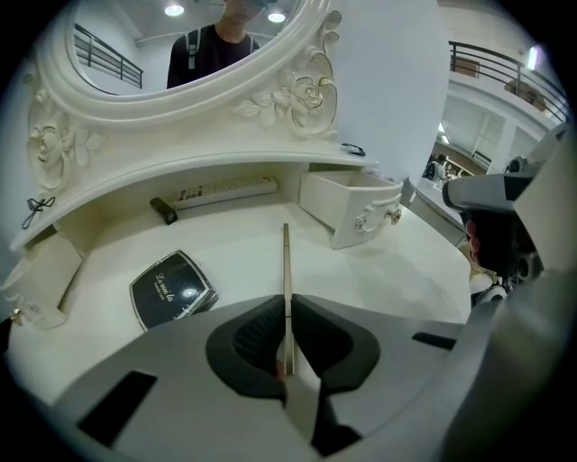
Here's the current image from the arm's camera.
line length point <282, 212> to the open drawer near <353, 209> = 11.2 cm
the compact vs point <372, 210> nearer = The compact
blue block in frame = Nope
